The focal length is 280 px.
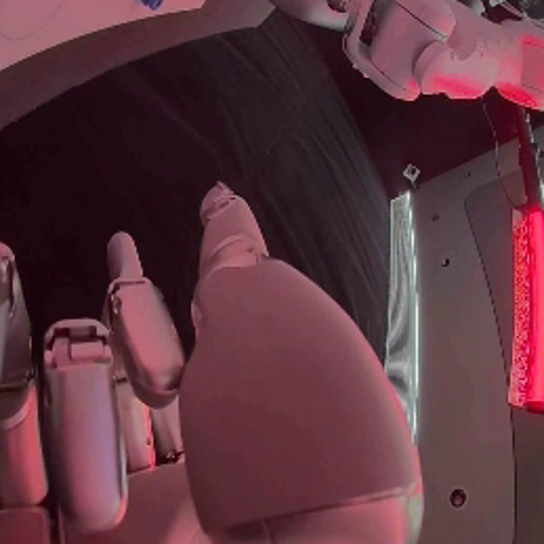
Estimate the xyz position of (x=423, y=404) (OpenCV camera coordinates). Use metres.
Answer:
(0.903, 0.582, 1.490)

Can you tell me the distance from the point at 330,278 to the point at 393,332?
917 millimetres

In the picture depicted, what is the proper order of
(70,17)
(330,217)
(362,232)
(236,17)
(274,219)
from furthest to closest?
(362,232) > (330,217) > (274,219) > (236,17) > (70,17)

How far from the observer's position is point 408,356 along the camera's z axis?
5.762ft

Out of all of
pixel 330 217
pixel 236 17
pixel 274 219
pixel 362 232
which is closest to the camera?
pixel 236 17

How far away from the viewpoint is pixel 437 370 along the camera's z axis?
1.586 m

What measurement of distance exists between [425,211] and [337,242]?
1.838m

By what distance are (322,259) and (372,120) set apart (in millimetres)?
2209

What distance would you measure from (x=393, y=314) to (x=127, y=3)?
2.174 m

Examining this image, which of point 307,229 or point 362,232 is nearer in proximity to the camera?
point 307,229

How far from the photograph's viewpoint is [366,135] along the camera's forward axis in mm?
2977

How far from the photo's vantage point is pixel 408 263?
2.414 meters

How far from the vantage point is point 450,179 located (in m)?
2.823

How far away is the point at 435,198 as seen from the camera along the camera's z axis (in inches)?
110.17

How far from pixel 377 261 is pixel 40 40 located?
7.102 feet

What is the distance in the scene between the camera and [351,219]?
1824 millimetres

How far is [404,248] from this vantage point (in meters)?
2.576

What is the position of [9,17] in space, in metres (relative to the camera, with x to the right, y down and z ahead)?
(-0.170, -0.153, 0.110)

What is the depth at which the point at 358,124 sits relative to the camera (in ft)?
9.628

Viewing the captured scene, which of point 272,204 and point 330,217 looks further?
point 330,217

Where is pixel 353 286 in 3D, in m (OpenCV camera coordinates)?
(0.451, 0.060, 1.547)

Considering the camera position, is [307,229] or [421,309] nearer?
[307,229]

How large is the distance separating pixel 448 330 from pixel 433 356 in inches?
7.65
